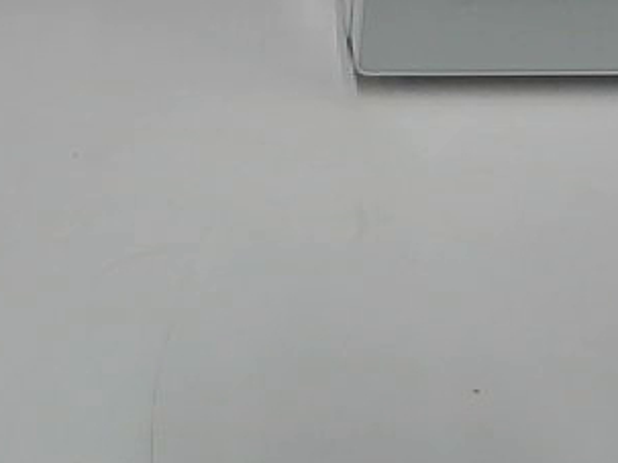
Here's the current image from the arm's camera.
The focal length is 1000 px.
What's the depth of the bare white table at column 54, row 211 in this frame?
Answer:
48.5 centimetres
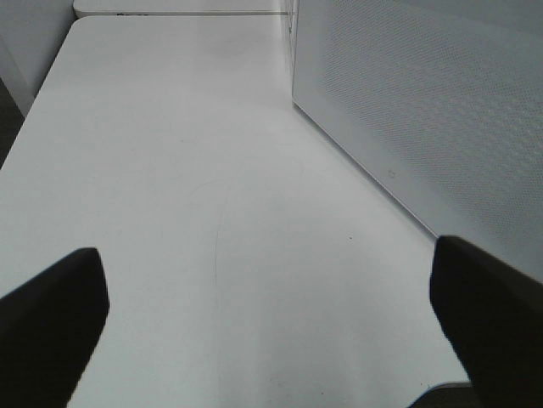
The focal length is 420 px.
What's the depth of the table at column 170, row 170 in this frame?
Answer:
46.4 centimetres
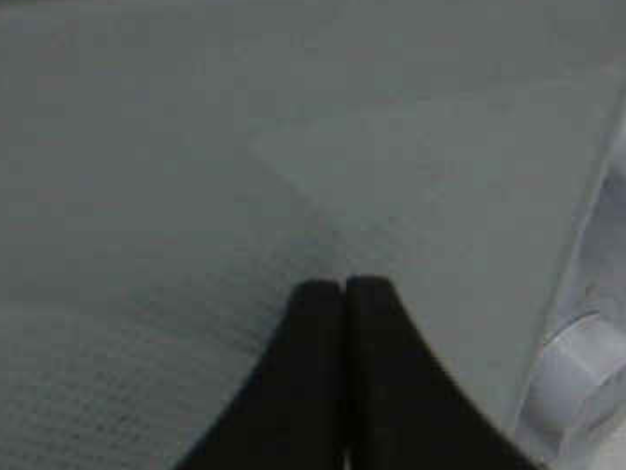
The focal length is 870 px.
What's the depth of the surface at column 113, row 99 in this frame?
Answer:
9.2 centimetres
